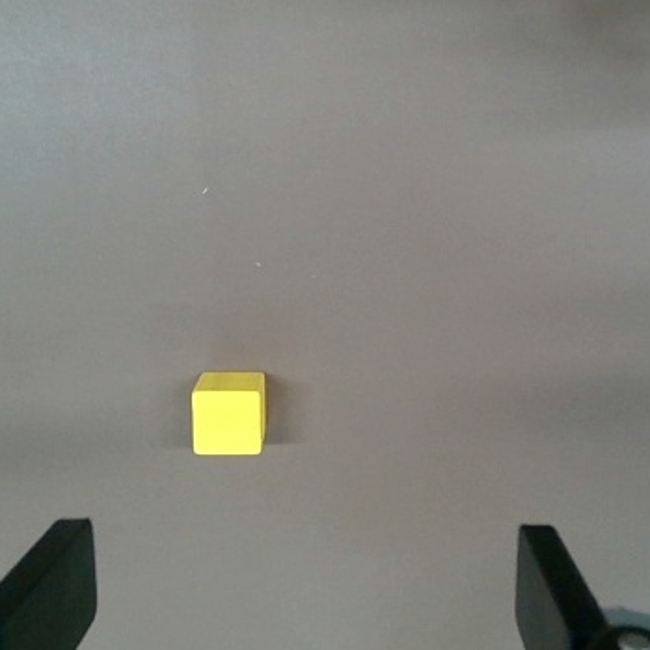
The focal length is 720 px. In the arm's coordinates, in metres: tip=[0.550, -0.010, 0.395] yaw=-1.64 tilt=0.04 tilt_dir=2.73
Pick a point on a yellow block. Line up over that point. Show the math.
Yellow block: at (230, 397)
Spot straight below the gripper: (348, 279)
Error right in the image ≈ -0.087 m
Error up in the image ≈ -0.080 m
Image right, in the arm's axes = (cos(yaw), sin(yaw)) = (cos(-1.64), sin(-1.64)) = (-0.069, -0.998)
Image up, in the arm's axes = (-sin(yaw), cos(yaw)) = (0.998, -0.069)
Move = error right × image right + error up × image up = -0.087 × (-0.069, -0.998) + (-0.080) × (0.998, -0.069) = (-0.074, 0.092) m
Target = tip + move = (0.550, -0.010) + (-0.074, 0.092) = (0.476, 0.082) m
Length of the move = √((-0.074)² + 0.092²) = 0.118 m
Lined up to begin with (within 0.02 m)? 0.118 ≥ 0.02, so no
